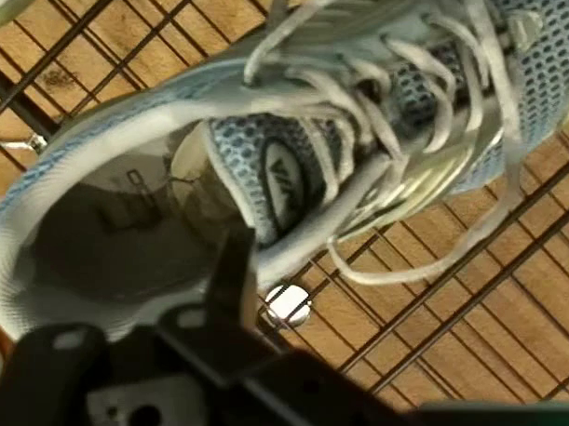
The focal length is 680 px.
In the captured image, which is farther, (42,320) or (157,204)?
(157,204)

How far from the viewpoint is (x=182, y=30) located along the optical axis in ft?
1.901

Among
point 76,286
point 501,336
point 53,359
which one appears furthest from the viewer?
point 501,336

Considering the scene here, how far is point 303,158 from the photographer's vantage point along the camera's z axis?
196mm

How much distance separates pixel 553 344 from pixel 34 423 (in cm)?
63.7

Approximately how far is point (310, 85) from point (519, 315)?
523mm

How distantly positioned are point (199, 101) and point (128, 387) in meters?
0.090

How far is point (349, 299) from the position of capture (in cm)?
64.0

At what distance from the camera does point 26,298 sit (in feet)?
0.680

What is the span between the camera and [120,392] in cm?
11.2

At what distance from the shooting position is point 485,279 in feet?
2.077

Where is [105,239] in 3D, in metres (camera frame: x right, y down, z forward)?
(-0.059, 0.009, 0.231)

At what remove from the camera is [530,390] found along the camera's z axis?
2.175 feet

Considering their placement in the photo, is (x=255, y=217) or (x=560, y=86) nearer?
(x=255, y=217)

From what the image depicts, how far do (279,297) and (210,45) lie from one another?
0.771ft

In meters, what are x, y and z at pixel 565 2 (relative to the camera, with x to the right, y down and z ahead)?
(0.096, -0.072, 0.226)

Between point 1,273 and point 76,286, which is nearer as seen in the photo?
point 1,273

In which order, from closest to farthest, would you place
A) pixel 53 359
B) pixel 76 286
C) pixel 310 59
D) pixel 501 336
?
1. pixel 53 359
2. pixel 310 59
3. pixel 76 286
4. pixel 501 336

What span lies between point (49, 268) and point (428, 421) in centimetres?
15.5

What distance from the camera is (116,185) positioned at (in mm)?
227

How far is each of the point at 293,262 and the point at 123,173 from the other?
66 millimetres

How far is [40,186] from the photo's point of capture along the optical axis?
18.5 cm

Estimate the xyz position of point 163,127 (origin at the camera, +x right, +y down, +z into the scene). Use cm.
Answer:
(-3.3, -2.3, 18.5)
